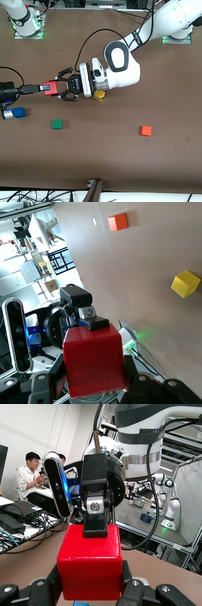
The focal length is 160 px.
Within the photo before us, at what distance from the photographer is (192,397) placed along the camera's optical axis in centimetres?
9.1

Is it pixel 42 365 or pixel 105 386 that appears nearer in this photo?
pixel 105 386

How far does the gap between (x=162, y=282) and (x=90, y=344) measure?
0.517 m

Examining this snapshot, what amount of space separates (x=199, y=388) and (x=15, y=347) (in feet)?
2.511

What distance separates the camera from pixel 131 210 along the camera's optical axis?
0.558 meters

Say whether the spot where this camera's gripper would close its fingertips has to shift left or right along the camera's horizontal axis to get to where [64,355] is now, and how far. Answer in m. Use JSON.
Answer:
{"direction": "left", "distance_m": 0.026}

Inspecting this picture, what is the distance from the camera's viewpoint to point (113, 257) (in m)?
0.822

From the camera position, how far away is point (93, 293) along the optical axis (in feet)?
4.649

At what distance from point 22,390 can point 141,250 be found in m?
0.594

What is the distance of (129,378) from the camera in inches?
4.66

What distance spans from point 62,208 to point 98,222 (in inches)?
20.58

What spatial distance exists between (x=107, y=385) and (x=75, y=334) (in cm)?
5.1

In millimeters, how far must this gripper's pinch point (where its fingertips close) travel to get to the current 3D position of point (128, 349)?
953

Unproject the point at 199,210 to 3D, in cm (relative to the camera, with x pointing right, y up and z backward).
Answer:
(22.6, 21.4, -36.2)

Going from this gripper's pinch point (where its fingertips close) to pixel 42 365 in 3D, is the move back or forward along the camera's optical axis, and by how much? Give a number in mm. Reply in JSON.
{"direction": "forward", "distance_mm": 112}

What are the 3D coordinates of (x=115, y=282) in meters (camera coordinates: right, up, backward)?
(0.084, 0.119, -0.933)

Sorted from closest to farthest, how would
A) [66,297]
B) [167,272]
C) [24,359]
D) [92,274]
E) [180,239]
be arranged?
1. [66,297]
2. [24,359]
3. [180,239]
4. [167,272]
5. [92,274]

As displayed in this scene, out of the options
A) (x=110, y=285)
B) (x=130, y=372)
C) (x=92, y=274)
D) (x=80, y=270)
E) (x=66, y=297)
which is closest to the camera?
(x=130, y=372)

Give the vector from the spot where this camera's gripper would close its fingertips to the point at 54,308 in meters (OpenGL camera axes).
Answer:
(-0.069, 0.052, -0.093)

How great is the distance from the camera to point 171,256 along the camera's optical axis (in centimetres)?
49.0

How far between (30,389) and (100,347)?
56mm

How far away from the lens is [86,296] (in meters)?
0.172

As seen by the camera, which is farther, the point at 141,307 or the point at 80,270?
the point at 80,270

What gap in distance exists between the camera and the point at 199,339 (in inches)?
21.43

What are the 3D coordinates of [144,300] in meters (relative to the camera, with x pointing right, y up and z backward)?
(0.201, 0.013, -0.750)

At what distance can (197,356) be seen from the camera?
0.593 m
